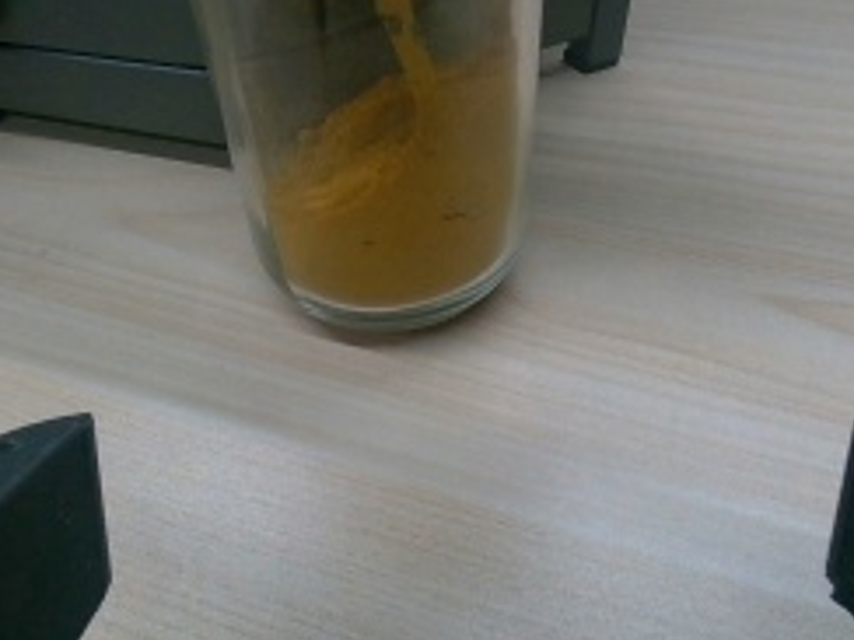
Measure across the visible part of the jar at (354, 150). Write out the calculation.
Actual span ≈ 5.4 cm
Edges: (232, 150), (526, 150)
Apparent span = 526 - 232 = 294 px
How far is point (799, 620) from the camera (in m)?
0.116
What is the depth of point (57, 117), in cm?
21.4
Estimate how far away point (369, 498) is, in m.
0.135
